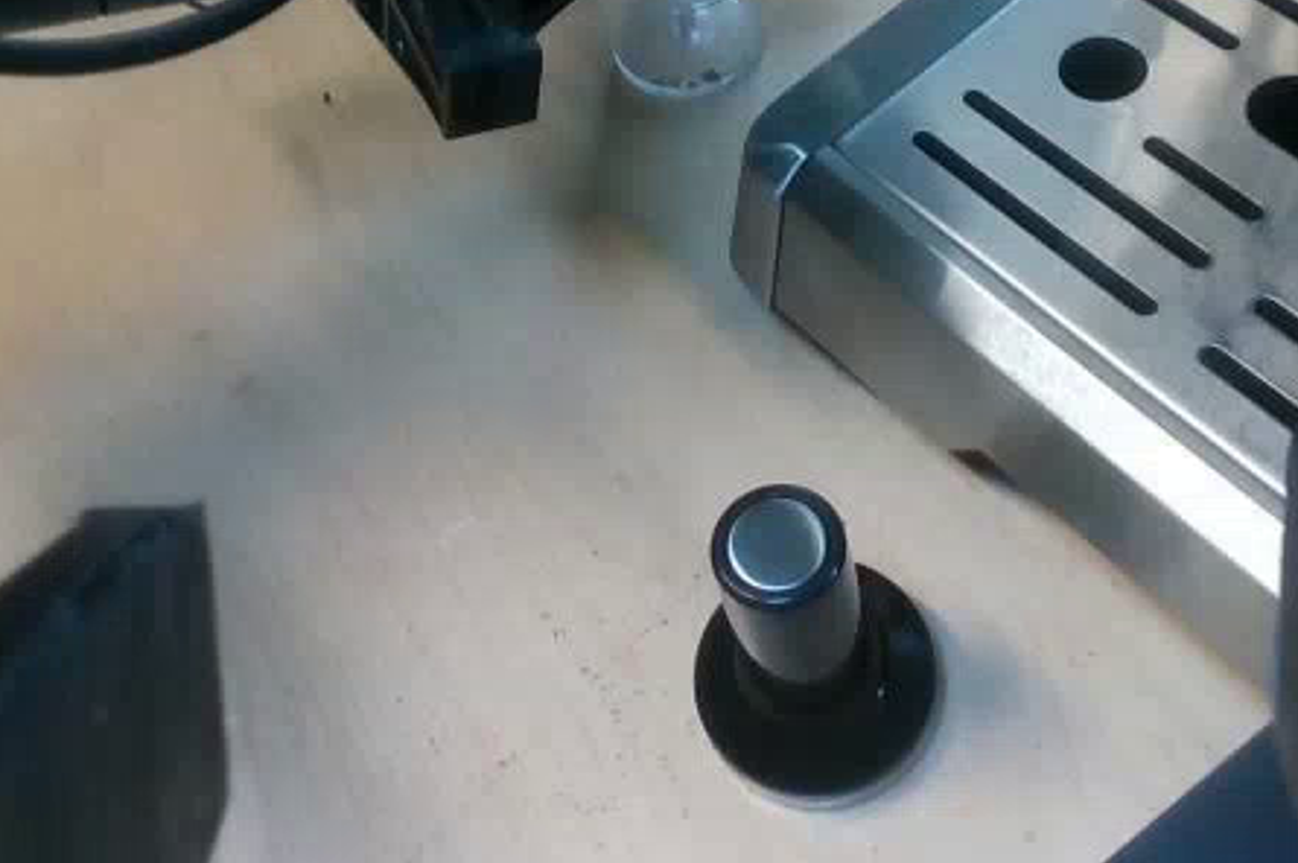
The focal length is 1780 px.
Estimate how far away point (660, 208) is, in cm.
45.5
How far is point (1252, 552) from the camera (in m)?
0.323
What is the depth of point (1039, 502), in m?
0.389
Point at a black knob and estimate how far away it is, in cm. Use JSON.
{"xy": [794, 619], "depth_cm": 31.8}
